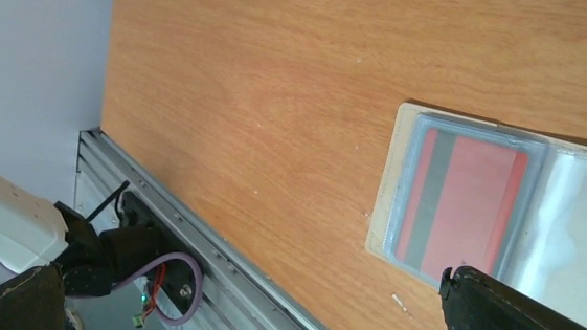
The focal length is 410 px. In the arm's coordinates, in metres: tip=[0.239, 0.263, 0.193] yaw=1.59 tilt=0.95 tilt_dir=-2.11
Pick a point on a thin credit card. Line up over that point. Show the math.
Thin credit card: at (467, 181)
Where the gripper would land: (516, 207)
Offset right in the image ≈ -0.024 m
Offset up in the image ≈ 0.011 m
Image right, in the arm's axes = (cos(yaw), sin(yaw)) = (cos(1.59), sin(1.59)) = (-0.019, 1.000)
Image up, in the arm's axes = (-sin(yaw), cos(yaw)) = (-1.000, -0.019)
Move = offset right × image right + offset up × image up = -0.024 × (-0.019, 1.000) + 0.011 × (-1.000, -0.019) = (-0.011, -0.024) m
Goal = tip + move = (0.239, 0.263) + (-0.011, -0.024) = (0.228, 0.239) m
Distance to move = √((-0.011)² + (-0.024)²) = 0.026 m
Lined up already (within 0.02 m)? 0.026 ≥ 0.02, so no
